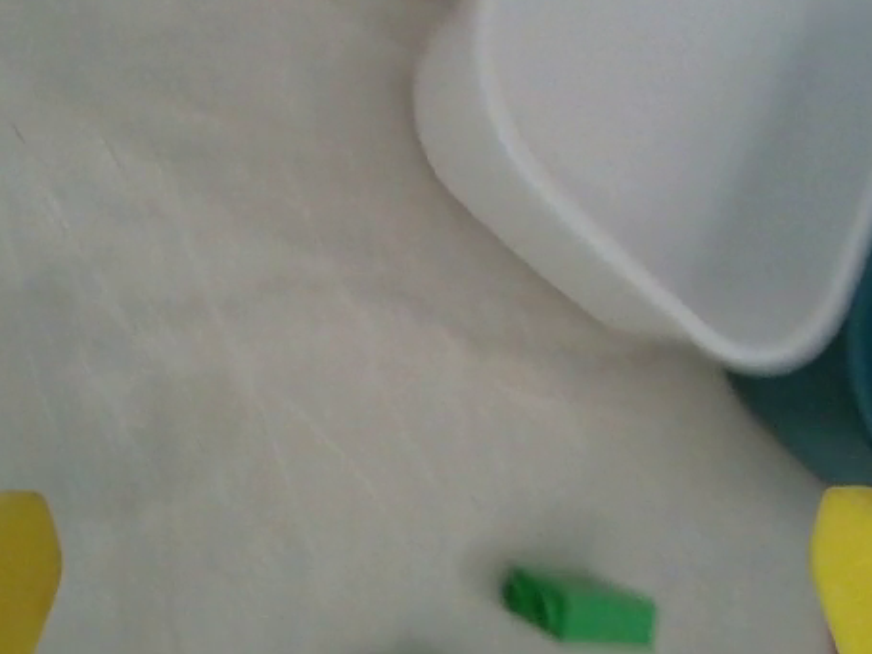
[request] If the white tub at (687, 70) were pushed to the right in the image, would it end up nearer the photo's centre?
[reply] No
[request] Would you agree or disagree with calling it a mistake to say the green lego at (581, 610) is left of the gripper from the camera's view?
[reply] Agree
